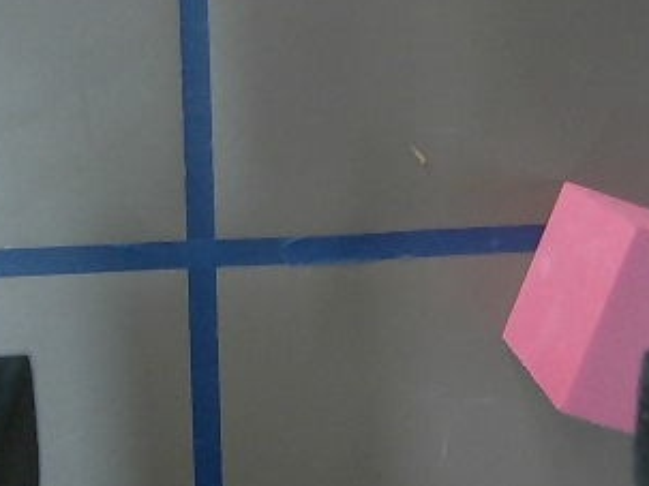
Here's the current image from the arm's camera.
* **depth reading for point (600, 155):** 34.8 centimeters
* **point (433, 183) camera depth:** 34.5 centimeters
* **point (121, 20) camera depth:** 32.0 centimeters
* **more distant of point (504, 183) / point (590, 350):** Point (504, 183)
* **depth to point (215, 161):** 33.6 centimeters
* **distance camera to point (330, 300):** 35.2 centimeters
